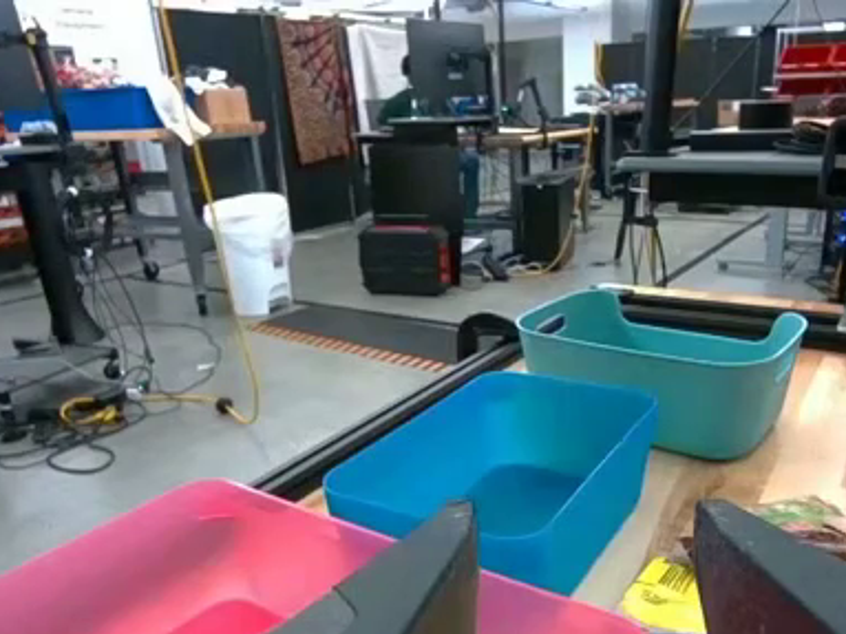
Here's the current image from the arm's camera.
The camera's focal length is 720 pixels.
TCP delta to the pink bin at (x=140, y=619):
left: 0.199 m / down: 0.163 m / forward: 0.194 m
